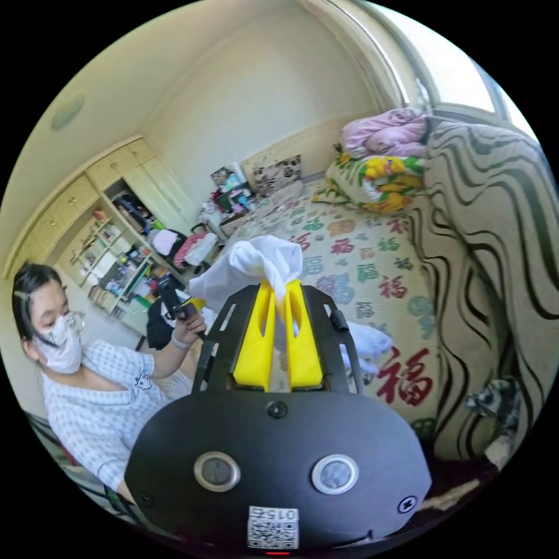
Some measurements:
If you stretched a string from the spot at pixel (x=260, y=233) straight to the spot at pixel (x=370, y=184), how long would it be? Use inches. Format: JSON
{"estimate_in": 26.5}
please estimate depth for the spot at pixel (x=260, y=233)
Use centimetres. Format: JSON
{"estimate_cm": 96.7}
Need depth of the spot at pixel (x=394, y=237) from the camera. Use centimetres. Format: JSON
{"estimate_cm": 46.1}
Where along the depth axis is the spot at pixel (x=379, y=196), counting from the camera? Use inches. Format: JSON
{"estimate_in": 18.4}
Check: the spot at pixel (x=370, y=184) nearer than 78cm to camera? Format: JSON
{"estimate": true}
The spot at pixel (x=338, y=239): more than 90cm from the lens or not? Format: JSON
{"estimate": false}
